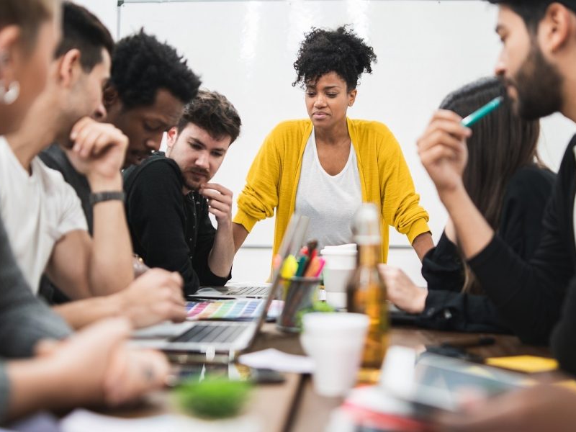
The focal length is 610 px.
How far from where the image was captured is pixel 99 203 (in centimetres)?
146

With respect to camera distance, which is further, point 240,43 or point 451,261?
point 240,43

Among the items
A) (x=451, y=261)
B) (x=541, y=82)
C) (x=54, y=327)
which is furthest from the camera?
(x=451, y=261)

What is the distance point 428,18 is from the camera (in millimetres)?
3741

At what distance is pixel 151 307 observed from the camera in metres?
1.22

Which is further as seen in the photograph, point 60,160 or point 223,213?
point 223,213

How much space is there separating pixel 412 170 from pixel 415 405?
10.6ft

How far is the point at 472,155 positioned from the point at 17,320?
1.19 m

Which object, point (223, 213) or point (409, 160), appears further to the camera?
point (409, 160)

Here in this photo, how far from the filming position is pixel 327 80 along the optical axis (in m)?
2.76

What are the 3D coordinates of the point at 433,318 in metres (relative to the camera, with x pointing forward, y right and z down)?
(1.33, 0.32, 0.23)

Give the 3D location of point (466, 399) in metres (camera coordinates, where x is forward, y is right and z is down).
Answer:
(0.61, 0.18, 0.18)

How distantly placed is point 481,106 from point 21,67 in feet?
4.22

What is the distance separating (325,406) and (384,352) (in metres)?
0.24

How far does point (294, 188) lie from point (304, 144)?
222mm

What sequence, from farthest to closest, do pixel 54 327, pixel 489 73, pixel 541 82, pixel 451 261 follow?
pixel 489 73, pixel 451 261, pixel 541 82, pixel 54 327

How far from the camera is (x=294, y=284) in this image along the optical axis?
3.96 feet

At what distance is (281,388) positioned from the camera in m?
0.81

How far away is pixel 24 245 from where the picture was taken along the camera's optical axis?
129cm

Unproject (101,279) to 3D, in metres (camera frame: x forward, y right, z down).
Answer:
(1.46, -0.44, 0.15)

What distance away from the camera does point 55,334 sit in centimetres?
90

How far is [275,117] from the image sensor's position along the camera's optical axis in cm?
388

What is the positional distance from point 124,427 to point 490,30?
3.65 m
